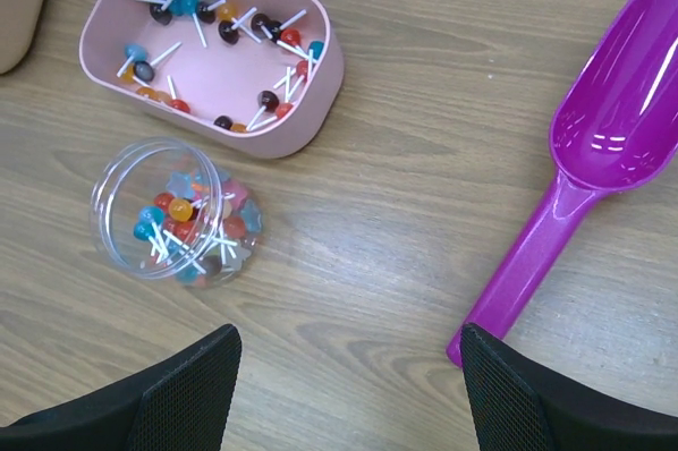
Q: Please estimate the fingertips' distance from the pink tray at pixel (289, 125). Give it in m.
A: 0.168
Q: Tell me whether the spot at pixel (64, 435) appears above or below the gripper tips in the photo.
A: below
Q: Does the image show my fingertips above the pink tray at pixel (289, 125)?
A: no
